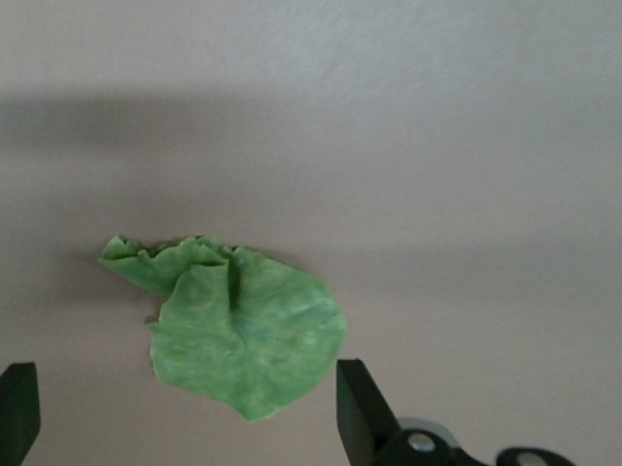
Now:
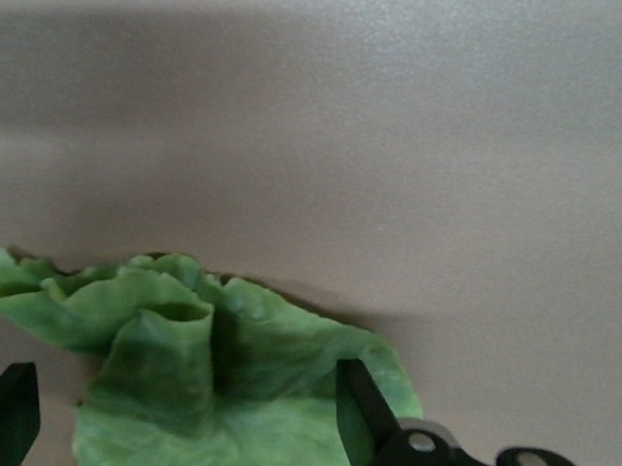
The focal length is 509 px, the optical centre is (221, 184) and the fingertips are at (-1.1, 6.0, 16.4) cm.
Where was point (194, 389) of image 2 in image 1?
[219, 309]
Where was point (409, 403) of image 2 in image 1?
[337, 317]
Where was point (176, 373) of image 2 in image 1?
[209, 301]
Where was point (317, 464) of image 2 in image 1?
[288, 353]
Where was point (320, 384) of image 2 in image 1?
[287, 307]
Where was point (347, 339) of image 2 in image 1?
[301, 279]
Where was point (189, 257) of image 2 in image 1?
[215, 237]
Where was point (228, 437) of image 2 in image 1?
[238, 338]
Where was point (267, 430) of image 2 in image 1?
[260, 334]
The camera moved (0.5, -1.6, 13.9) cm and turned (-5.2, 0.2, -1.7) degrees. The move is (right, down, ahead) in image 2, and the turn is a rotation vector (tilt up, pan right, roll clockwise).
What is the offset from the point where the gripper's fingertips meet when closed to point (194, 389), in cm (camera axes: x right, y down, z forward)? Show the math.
In image 1: (219, 309)
Lens distortion: small
Corrected for the turn = (219, 309) rotated by (5.2, -0.2, 1.7) degrees = (214, 261)
Parallax in y = 261 − 389 = -128 px
Pixels from centre = 261 − 184 = 77 px
Depth = (focal length × move down − pixels from centre × move ahead) ÷ parallax = (509 × (-1.6) − 77 × 13.9) ÷ (-128) = (-814.4 − 1070.3) ÷ (-128) = -1884.7 ÷ (-128) = 14.7 cm
Right of the camera = (x − centre x) × depth ÷ focal length = (194 − 221) × 14.7 ÷ 509 = -0.8 cm
Down from the camera = (y − centre y) × depth ÷ focal length = (389 − 184) × 14.7 ÷ 509 = 5.9 cm
Offset = (right, down, depth) − fingertips = (-0.8, 5.9, 14.7) − (-1.1, 6.0, 16.4) = (0.3, -0.1, -1.7) cm
Between the fingers? yes
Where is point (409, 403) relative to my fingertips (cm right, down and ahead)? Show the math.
In image 1: (337, 317)
Lens distortion: small
Corrected for the turn = (337, 317) rotated by (5.2, -0.2, 1.7) degrees = (330, 272)
Parallax in y = 272 − 403 = -131 px
Pixels from centre = 272 − 184 = 88 px
Depth = (focal length × move down − pixels from centre × move ahead) ÷ parallax = (509 × (-1.6) − 88 × 13.9) ÷ (-131) = (-814.4 − 1223.2) ÷ (-131) = -2037.6 ÷ (-131) = 15.6 cm
Right of the camera ≈ 5.8 cm
Down from the camera ≈ 6.8 cm
Offset = (right, down, depth) − fingertips = (5.8, 6.8, 15.6) − (-1.1, 6.0, 16.4) = (6.9, 0.8, -0.8) cm
Between the fingers? no
